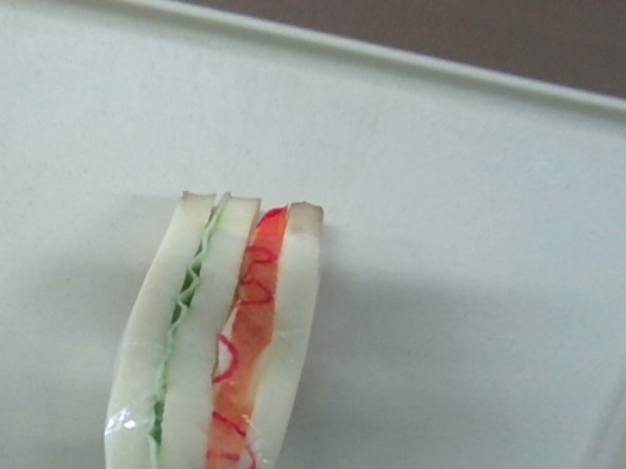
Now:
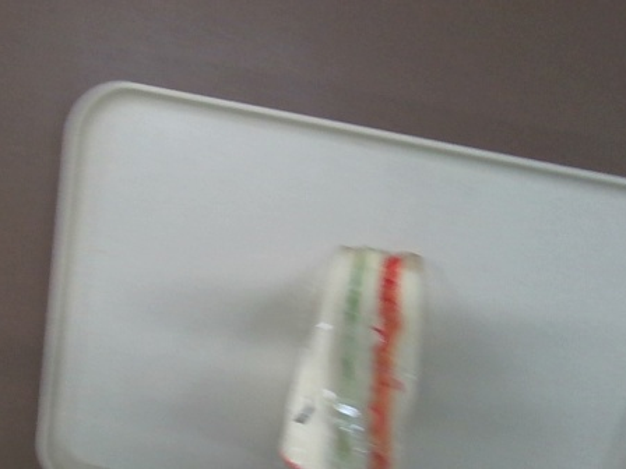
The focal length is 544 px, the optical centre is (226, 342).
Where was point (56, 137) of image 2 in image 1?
out of view
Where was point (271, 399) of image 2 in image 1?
[97, 444]
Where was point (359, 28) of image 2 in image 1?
out of view
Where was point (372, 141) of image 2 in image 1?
[214, 34]
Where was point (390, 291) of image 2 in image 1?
[248, 272]
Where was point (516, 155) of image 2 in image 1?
[434, 58]
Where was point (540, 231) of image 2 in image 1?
[472, 176]
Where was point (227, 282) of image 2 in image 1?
[6, 269]
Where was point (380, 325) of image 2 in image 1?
[231, 331]
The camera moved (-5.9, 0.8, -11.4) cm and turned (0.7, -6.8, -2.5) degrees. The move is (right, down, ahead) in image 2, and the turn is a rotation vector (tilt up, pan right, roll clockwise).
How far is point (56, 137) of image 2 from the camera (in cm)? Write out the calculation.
In image 1: out of view, so can't triangulate
Depth: about 31.8 cm
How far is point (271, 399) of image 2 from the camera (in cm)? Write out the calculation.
In image 1: (97, 444)
Lens distortion: small
Without the rotation = (97, 444) rotated by (-0.7, 6.8, 2.5) degrees = (159, 444)
Disparity in x = 159 - 271 = -112 px
Pixels from centre = 159 - 226 = -67 px
Depth = (focal length * move right - pixels from centre * move ahead) / disparity = (544 * (-5.9) - (-67) * (-11.4)) / (-112) = (-3209.6 - 763.8) / (-112) = -3973.4 / (-112) = 35.5 cm
